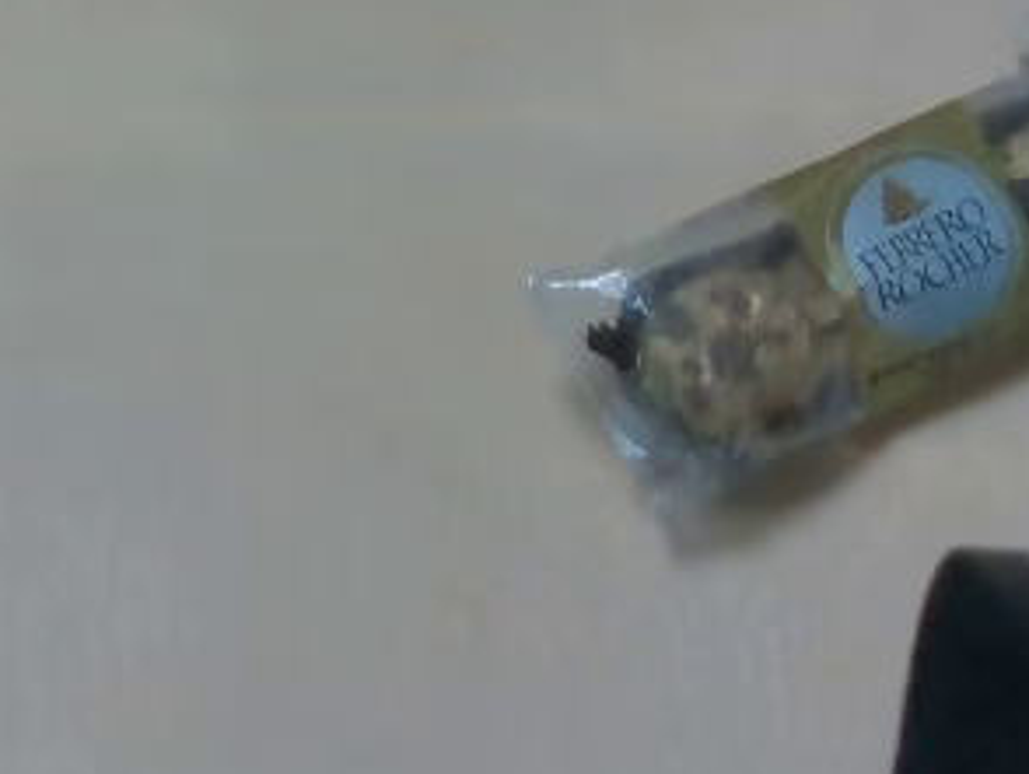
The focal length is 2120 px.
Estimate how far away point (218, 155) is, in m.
0.444
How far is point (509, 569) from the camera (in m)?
0.385
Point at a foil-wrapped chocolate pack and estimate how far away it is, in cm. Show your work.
Location: (740, 337)
Opposite edges: (821, 162), (932, 388)
Apparent size = √((932 - 821)² + (388 - 162)²) = 252 px
Physical size ≈ 4.6 cm
Distance from the camera = focal length · physical size / apparent size = 2120 · 4.6 / 252 = 38.7 cm
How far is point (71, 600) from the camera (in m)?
0.385
